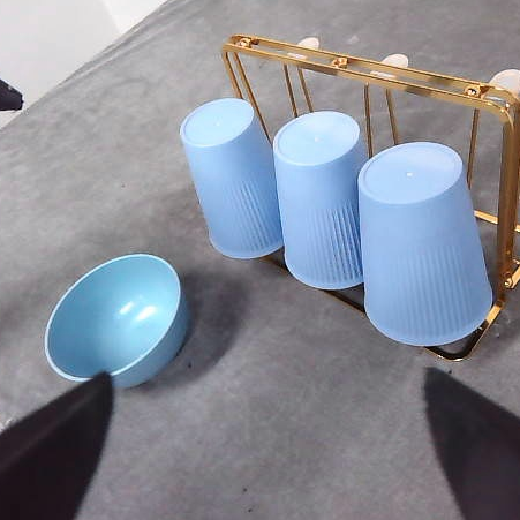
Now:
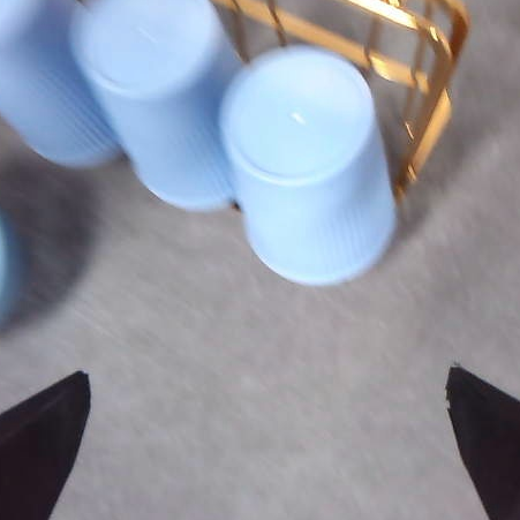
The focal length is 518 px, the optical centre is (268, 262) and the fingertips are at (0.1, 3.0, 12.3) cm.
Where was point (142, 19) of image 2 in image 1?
[313, 130]
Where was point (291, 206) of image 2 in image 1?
[402, 231]
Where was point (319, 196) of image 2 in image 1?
[423, 220]
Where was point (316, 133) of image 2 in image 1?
[421, 181]
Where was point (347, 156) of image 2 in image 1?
[443, 189]
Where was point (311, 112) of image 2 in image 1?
[419, 169]
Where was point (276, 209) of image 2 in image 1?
[390, 235]
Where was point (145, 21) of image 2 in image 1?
[316, 132]
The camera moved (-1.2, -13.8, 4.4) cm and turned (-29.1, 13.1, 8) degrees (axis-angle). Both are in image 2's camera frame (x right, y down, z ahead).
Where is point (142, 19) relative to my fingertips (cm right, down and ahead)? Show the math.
In image 1: (313, 130)
Lens distortion: small
With the camera's turn undone = (313, 130) rotated by (29.1, -13.1, -8) degrees = (137, -230)
Parallax in y = -230 - 19 = -249 px
Pixels from centre = -230 - 262 = -492 px
Depth = (focal length * move down - pixels from centre * move ahead) / parallax = (518 * (-13.8) - (-492) * 4.4) / (-249) = (-7148.4 - (-2164.8)) / (-249) = -4983.6 / (-249) = 20.0 cm
Right of the camera = (x - centre x) * depth / focal length = (142 - 268) * 20.0 / 518 = -4.9 cm
Down from the camera = (y - centre y) * depth / focal length = (19 - 262) * 20.0 / 518 = -9.4 cm
From the fingertips = (right, down, depth) - fingertips = (-4.9, -9.4, 20.0) - (0.1, 3.0, 12.3) = (-5.0, -12.4, 7.7) cm
Between the fingers? no
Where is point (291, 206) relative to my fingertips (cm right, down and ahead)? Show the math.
In image 1: (402, 231)
Lens distortion: small
With the camera's turn undone = (402, 231) rotated by (29.1, -13.1, -8) degrees = (265, -76)
Parallax in y = -76 - 206 = -282 px
Pixels from centre = -76 - 262 = -338 px
Depth = (focal length * move down - pixels from centre * move ahead) / parallax = (518 * (-13.8) - (-338) * 4.4) / (-282) = (-7148.4 - (-1487.2)) / (-282) = -5661.2 / (-282) = 20.1 cm
Right of the camera = (x - centre x) * depth / focal length = (291 - 268) * 20.1 / 518 = 0.9 cm
Down from the camera = (y - centre y) * depth / focal length = (206 - 262) * 20.1 / 518 = -2.2 cm
From the fingertips = (right, down, depth) - fingertips = (0.9, -2.2, 20.1) - (0.1, 3.0, 12.3) = (0.8, -5.2, 7.8) cm
Between the fingers? no
